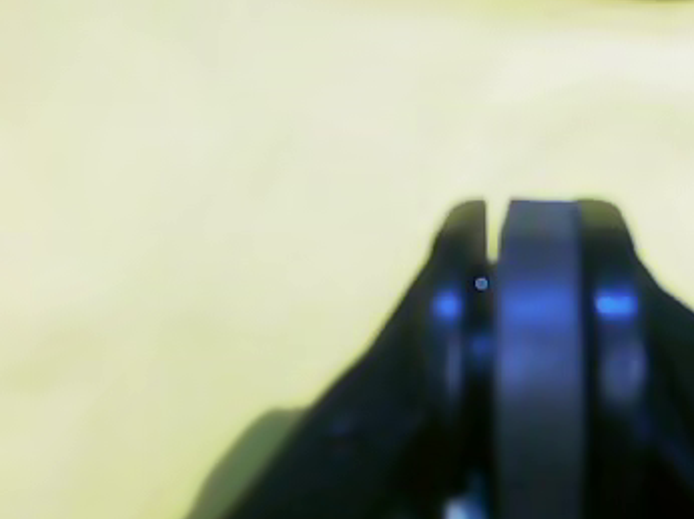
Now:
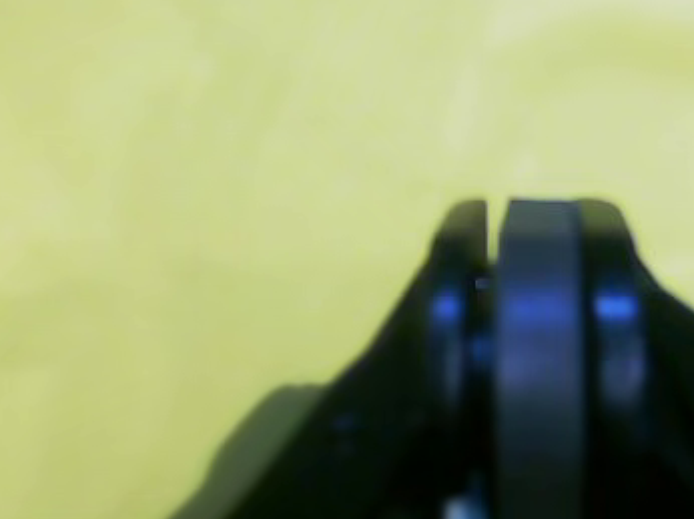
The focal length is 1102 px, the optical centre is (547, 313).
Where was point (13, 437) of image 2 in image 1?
[15, 489]
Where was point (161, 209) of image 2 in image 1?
[169, 267]
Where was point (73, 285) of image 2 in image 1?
[80, 340]
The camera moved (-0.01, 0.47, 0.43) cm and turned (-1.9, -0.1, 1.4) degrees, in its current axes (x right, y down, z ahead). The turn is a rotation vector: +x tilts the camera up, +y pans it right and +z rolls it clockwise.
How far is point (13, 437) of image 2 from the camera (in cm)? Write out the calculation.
Match in image 1: (15, 489)
Lens distortion: small
Corrected for the turn = (15, 489) rotated by (1.9, 0.1, -1.4) degrees = (24, 464)
Parallax in y = 464 - 437 = 27 px
Pixels from centre = 464 - 313 = 151 px
Depth = (focal length × move down - pixels from centre × move ahead) / parallax = (1102 × 0.47 - 151 × 0.43) / 27 = (517.94 - 64.93) / 27 = 453.01 / 27 = 16.8 cm
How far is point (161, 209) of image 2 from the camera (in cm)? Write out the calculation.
Match in image 1: (169, 267)
Lens distortion: small
Corrected for the turn = (169, 267) rotated by (1.9, 0.1, -1.4) degrees = (169, 240)
Parallax in y = 240 - 209 = 31 px
Pixels from centre = 240 - 313 = -73 px
Depth = (focal length × move down - pixels from centre × move ahead) / parallax = (1102 × 0.47 - (-73) × 0.43) / 31 = (517.94 - (-31.39)) / 31 = 549.33 / 31 = 17.7 cm
